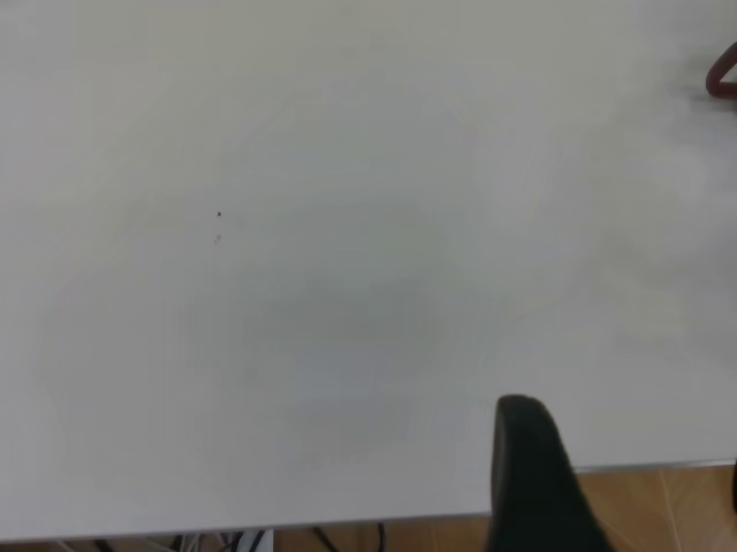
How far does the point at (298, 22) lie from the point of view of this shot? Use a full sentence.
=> In this image, the depth of the point at (298, 22) is roughly 0.632 m.
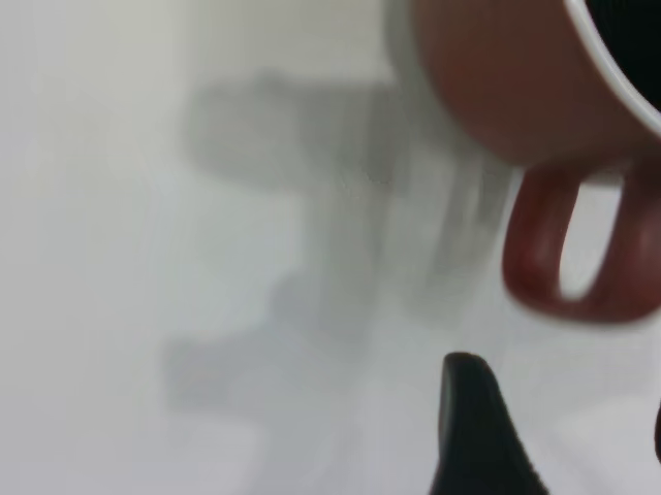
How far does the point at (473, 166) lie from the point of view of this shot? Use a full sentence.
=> In this image, the depth of the point at (473, 166) is roughly 0.198 m.
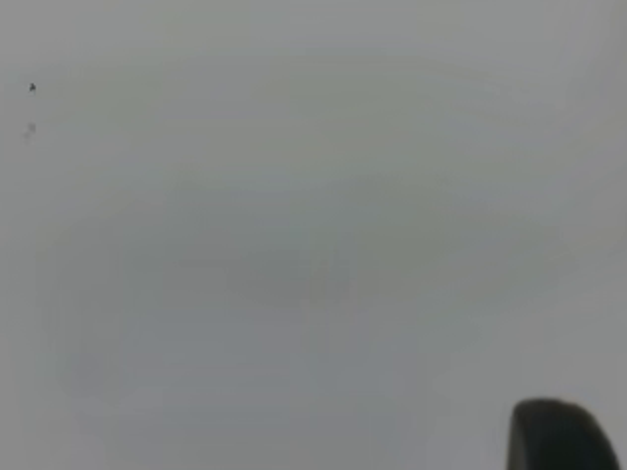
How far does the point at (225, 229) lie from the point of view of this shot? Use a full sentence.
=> In this image, the depth of the point at (225, 229) is roughly 0.520 m.
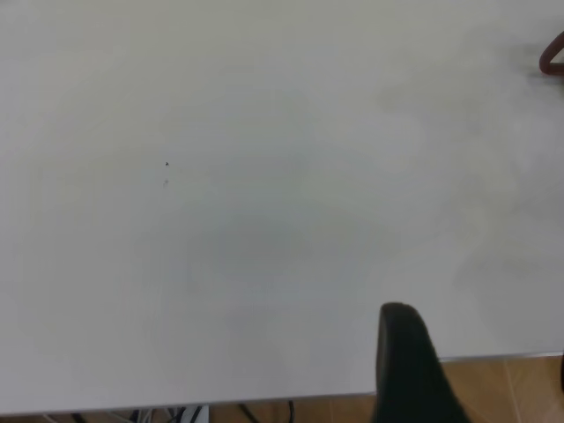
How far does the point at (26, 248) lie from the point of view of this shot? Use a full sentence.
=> In this image, the depth of the point at (26, 248) is roughly 0.518 m.
